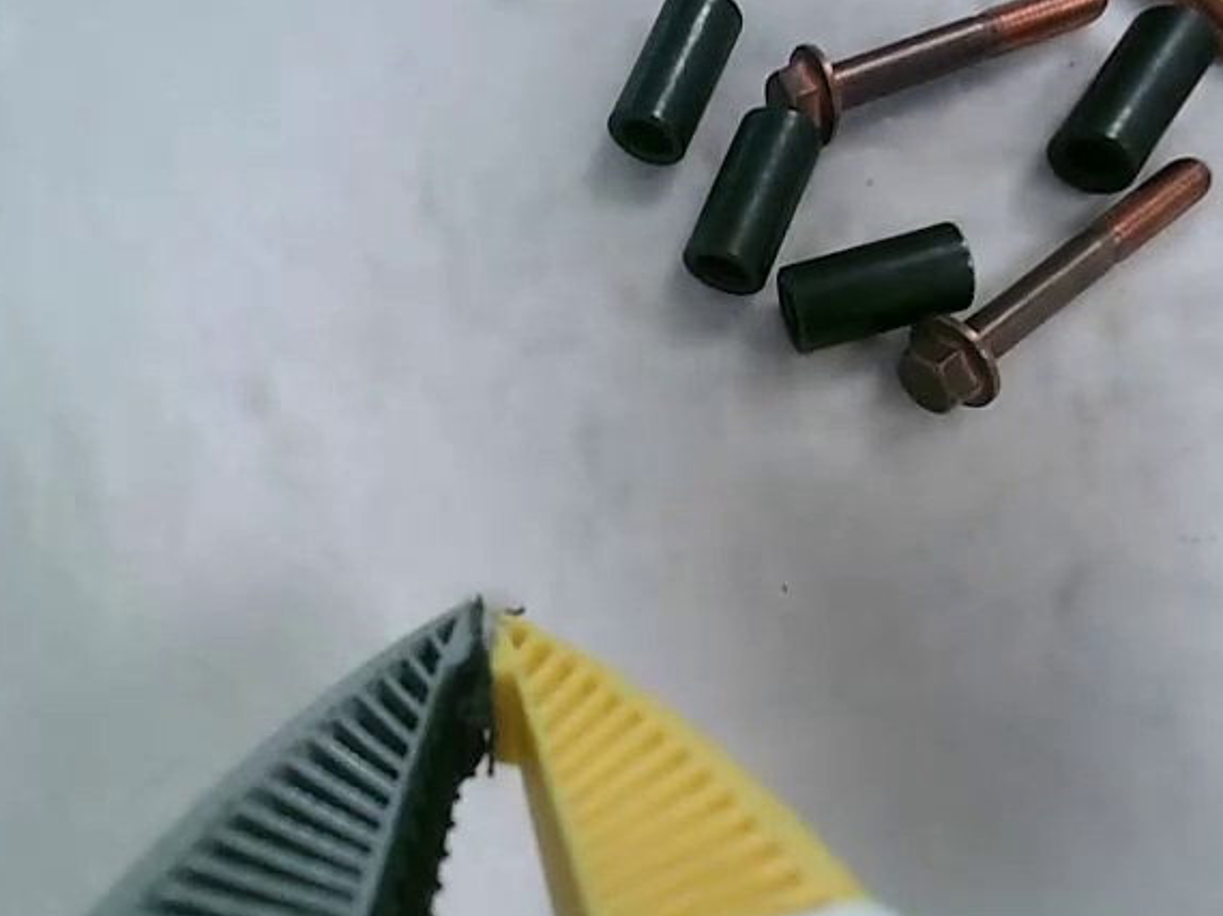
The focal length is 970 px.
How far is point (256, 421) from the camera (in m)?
0.193
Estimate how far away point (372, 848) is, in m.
0.090
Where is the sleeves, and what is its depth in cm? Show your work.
Position in the image: (749, 198)
Opposite edges: (715, 289), (792, 109)
Apparent span = √((792 - 715)² + (289 - 109)²) = 196 px
Physical span ≈ 3.5 cm
Distance = focal length × physical span / apparent span = 970 × 3.5 / 196 = 17.3 cm
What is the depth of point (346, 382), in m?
0.193
